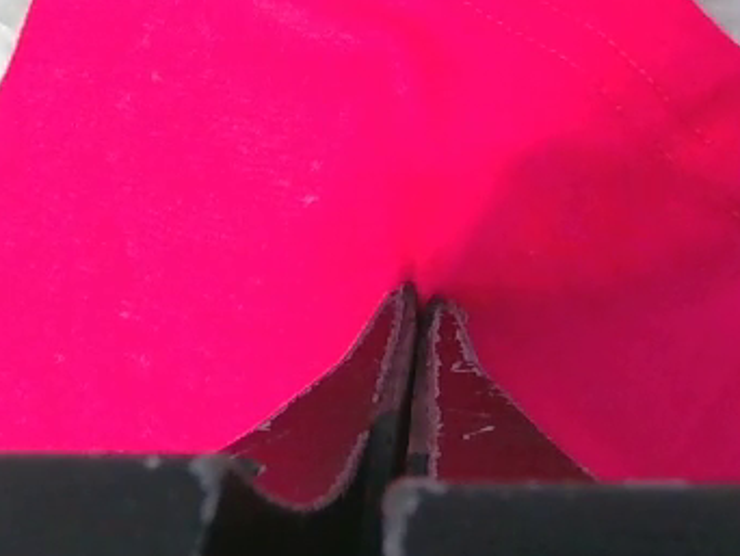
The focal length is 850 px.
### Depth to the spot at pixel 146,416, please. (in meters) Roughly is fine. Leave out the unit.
0.17

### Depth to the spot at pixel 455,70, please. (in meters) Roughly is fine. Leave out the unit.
0.14

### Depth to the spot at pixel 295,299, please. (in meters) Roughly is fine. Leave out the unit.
0.16

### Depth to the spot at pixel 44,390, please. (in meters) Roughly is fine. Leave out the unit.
0.17

